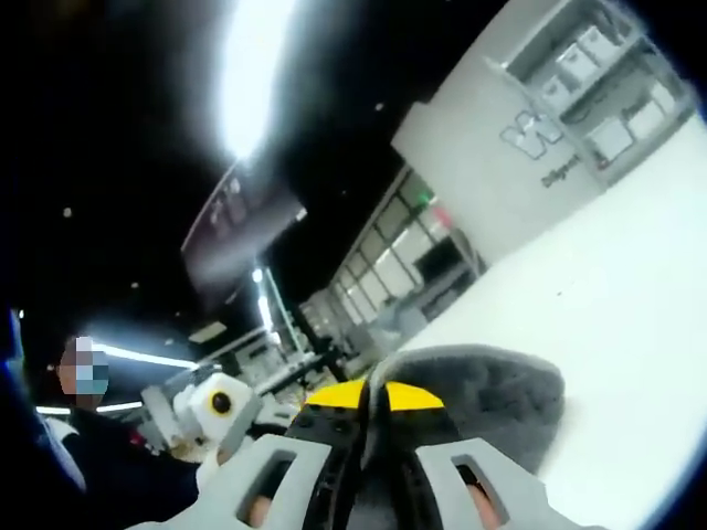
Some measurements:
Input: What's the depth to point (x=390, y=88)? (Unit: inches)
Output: 76.3in
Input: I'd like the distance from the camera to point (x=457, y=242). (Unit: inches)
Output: 101.6in
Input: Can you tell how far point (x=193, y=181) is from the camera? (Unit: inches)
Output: 62.0in
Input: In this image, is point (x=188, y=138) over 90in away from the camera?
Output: nope
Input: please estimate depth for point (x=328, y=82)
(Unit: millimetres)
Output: 1570mm
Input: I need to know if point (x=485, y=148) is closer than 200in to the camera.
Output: yep
